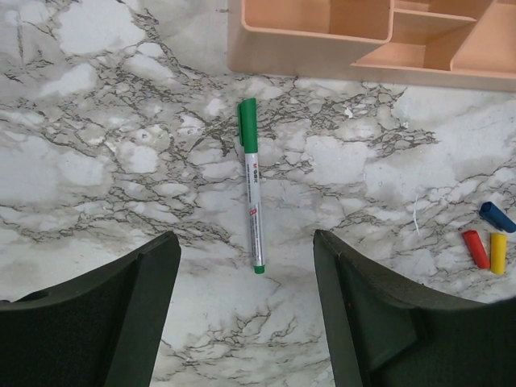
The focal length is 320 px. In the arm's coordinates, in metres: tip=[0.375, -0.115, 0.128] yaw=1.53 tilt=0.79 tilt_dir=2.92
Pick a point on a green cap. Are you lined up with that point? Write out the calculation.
Green cap: pixel (247, 129)
Going straight down, the gripper lands at: (226, 206)
Offset right in the image: about 0.017 m
Offset up in the image: about 0.061 m
Image right, in the arm's axes = (cos(yaw), sin(yaw)) = (cos(1.53), sin(1.53)) = (0.041, 0.999)
Image up, in the arm's axes = (-sin(yaw), cos(yaw)) = (-0.999, 0.041)
Move = offset right * image right + offset up * image up = 0.017 * (0.041, 0.999) + 0.061 * (-0.999, 0.041) = (-0.060, 0.019) m
Goal = tip + move = (0.375, -0.115) + (-0.060, 0.019) = (0.315, -0.096) m
Length of the move = sqrt((-0.060)^2 + 0.019^2) = 0.063 m
Lined up (within 0.02 m)? 0.063 >= 0.02, so no
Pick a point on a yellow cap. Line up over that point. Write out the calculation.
Yellow cap: pixel (498, 239)
Going straight down, the gripper lands at: (226, 206)
Offset right in the image: about 0.261 m
Offset up in the image: about -0.038 m
Image right, in the arm's axes = (cos(yaw), sin(yaw)) = (cos(1.53), sin(1.53)) = (0.041, 0.999)
Image up, in the arm's axes = (-sin(yaw), cos(yaw)) = (-0.999, 0.041)
Move = offset right * image right + offset up * image up = 0.261 * (0.041, 0.999) + (-0.038) * (-0.999, 0.041) = (0.049, 0.259) m
Goal = tip + move = (0.375, -0.115) + (0.049, 0.259) = (0.424, 0.144) m
Length of the move = sqrt(0.049^2 + 0.259^2) = 0.264 m
Lined up already (within 0.02 m)? 0.264 >= 0.02, so no
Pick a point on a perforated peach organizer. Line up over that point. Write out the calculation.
Perforated peach organizer: pixel (457, 43)
Going straight down, the gripper lands at: (226, 206)
Offset right in the image: about 0.162 m
Offset up in the image: about 0.121 m
Image right, in the arm's axes = (cos(yaw), sin(yaw)) = (cos(1.53), sin(1.53)) = (0.041, 0.999)
Image up, in the arm's axes = (-sin(yaw), cos(yaw)) = (-0.999, 0.041)
Move = offset right * image right + offset up * image up = 0.162 * (0.041, 0.999) + 0.121 * (-0.999, 0.041) = (-0.114, 0.167) m
Goal = tip + move = (0.375, -0.115) + (-0.114, 0.167) = (0.261, 0.052) m
Length of the move = sqrt((-0.114)^2 + 0.167^2) = 0.202 m
Lined up already (within 0.02 m)? 0.202 >= 0.02, so no
